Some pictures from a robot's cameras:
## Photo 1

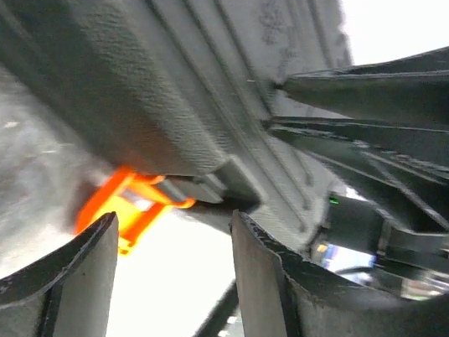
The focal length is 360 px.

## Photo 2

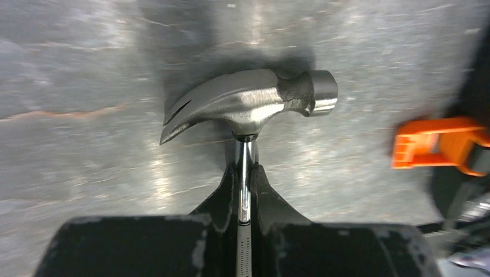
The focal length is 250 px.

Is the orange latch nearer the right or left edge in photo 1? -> left
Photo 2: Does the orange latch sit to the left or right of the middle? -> right
